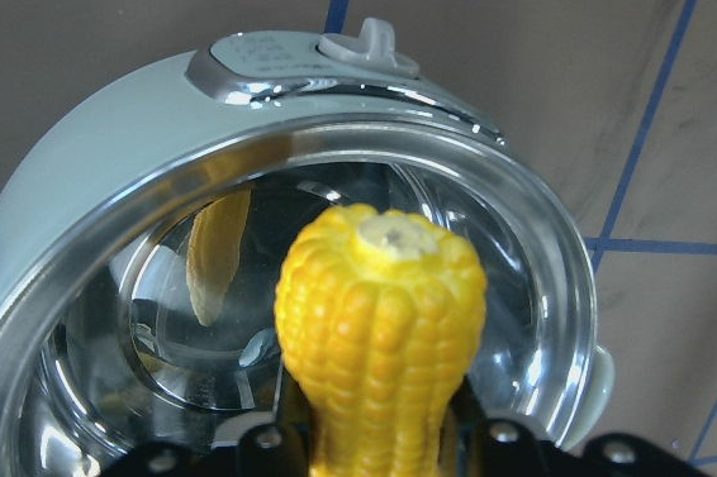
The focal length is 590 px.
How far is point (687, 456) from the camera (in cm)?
58.0
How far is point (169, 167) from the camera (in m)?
0.156
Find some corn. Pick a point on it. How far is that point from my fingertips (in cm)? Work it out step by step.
Where the fingertips would meet: pixel (366, 385), depth ≈ 16.0 cm
Corn: pixel (381, 309), depth ≈ 11.7 cm
Forward = object depth − fingertip depth = 11.7 − 16.0 = -4.3 cm
Right of the fingertips ≈ 0.0 cm
Down from the fingertips ≈ -3.1 cm
Total distance = √(forward² + right² + down²) = √((-4.3)² + 0.0² + (-3.1)²) = 5.3 cm
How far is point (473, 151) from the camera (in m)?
0.198
